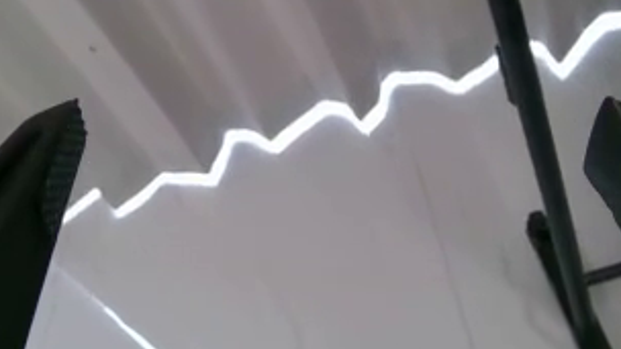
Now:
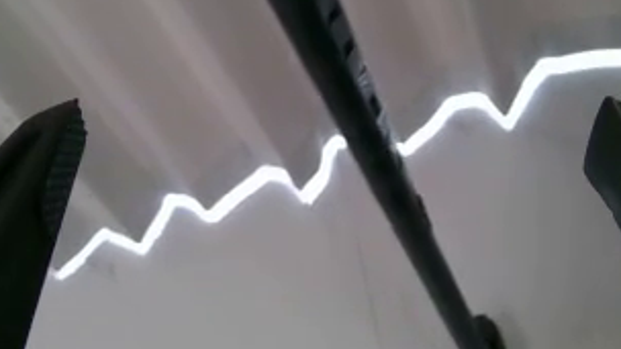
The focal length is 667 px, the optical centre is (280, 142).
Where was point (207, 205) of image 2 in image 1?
[269, 137]
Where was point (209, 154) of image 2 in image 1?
[275, 90]
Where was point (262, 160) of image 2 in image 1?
[323, 95]
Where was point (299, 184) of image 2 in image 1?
[359, 115]
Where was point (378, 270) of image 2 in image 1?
[435, 180]
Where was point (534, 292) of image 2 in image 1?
[583, 194]
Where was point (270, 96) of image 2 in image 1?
[332, 28]
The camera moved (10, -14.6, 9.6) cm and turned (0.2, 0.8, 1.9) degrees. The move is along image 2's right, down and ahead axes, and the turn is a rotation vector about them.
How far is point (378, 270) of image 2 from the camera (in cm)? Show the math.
In image 1: (435, 180)
Lens distortion: small
Without the rotation = (435, 180) rotated by (-0.2, -0.8, -1.9) degrees = (426, 177)
Parallax in y = 177 - 270 = -93 px
Pixels from centre = 177 - 142 = 35 px
Depth = (focal length * move down - pixels from centre * move ahead) / parallax = (667 * (-14.6) - 35 * 9.6) / (-93) = (-9738.2 - 336) / (-93) = -10074.2 / (-93) = 108.3 cm
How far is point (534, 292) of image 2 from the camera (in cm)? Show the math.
In image 1: (583, 194)
Lens distortion: small
Without the rotation = (583, 194) rotated by (-0.2, -0.8, -1.9) degrees = (573, 186)
Parallax in y = 186 - 292 = -106 px
Pixels from centre = 186 - 142 = 44 px
Depth = (focal length * move down - pixels from centre * move ahead) / parallax = (667 * (-14.6) - 44 * 9.6) / (-106) = (-9738.2 - 422.4) / (-106) = -10160.6 / (-106) = 95.9 cm
